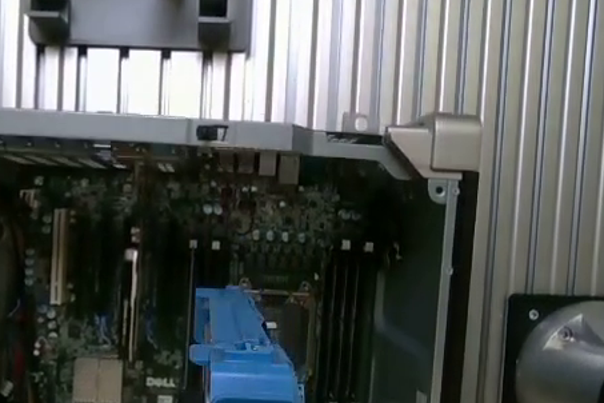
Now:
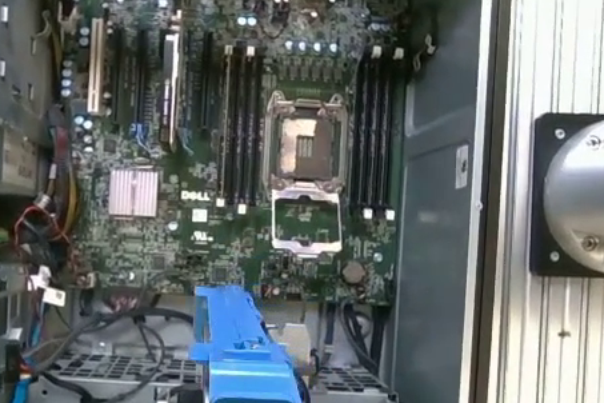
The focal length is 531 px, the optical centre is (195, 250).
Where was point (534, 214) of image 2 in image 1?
[504, 393]
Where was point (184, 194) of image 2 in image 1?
[149, 380]
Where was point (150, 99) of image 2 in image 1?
[114, 284]
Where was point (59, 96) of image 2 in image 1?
[22, 285]
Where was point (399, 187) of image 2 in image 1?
[366, 377]
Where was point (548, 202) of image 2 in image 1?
[519, 384]
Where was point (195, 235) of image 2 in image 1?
out of view
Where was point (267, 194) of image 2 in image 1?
hidden
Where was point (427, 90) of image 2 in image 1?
[395, 293]
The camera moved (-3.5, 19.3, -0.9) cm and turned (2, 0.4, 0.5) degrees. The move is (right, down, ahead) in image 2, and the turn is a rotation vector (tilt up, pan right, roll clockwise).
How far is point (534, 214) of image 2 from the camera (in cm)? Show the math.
Match in image 1: (504, 393)
Lens distortion: small
Without the rotation = (504, 393) rotated by (-2, -0.4, -0.5) degrees = (503, 410)
Parallax in y = 410 - 214 = 196 px
Pixels from centre = 410 - 250 = 160 px
Depth = (focal length * move down - pixels from centre * move ahead) / parallax = (531 * 19.3 - 160 * (-0.9)) / 196 = (10248.3 - (-144)) / 196 = 10392.3 / 196 = 53.0 cm
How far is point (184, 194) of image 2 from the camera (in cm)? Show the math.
Match in image 1: (149, 380)
Lens distortion: small
Without the rotation = (149, 380) rotated by (-2, -0.4, -0.5) degrees = (146, 400)
Parallax in y = 400 - 194 = 206 px
Pixels from centre = 400 - 250 = 150 px
Depth = (focal length * move down - pixels from centre * move ahead) / parallax = (531 * 19.3 - 150 * (-0.9)) / 206 = (10248.3 - (-135)) / 206 = 10383.3 / 206 = 50.4 cm
